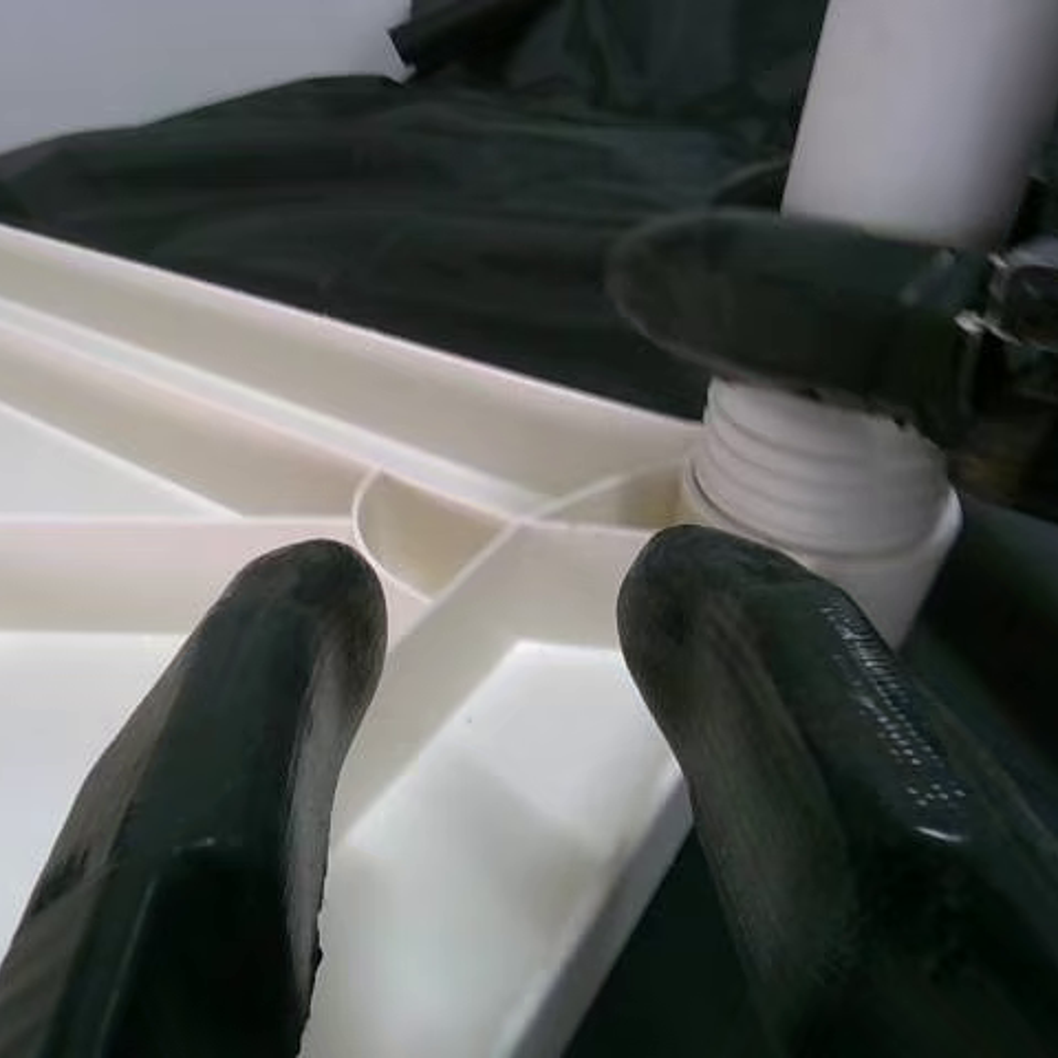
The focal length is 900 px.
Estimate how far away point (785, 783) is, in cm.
6.4
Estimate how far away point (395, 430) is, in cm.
21.9
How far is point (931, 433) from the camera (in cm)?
12.5
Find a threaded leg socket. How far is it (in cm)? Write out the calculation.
Position in the image: (816, 486)
Opposite edges: (702, 430), (944, 558)
Apparent size = sqrt((944 - 702)**2 + (558 - 430)**2) = 274 px
Physical size ~ 4.9 cm
Depth = focal length * physical size / apparent size = 900 * 4.9 / 274 = 16.1 cm
